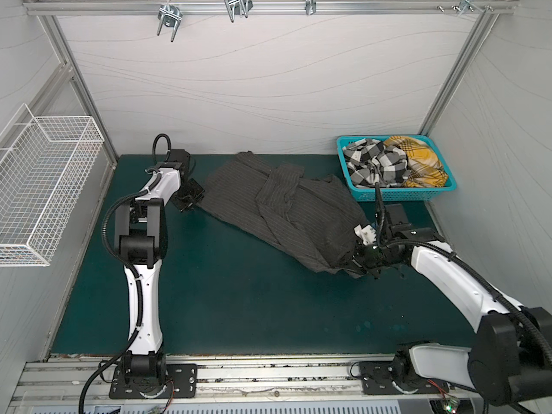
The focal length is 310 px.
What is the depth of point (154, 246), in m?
0.620
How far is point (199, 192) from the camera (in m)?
0.990
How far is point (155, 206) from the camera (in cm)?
62.7
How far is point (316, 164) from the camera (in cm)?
125.6
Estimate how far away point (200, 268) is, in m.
0.934
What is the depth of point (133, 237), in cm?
62.7
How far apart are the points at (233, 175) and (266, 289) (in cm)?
46.1
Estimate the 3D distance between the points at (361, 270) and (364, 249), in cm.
5.2
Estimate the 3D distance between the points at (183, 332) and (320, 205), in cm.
58.3
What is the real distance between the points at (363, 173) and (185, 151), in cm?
60.6
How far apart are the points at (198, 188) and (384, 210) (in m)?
0.556
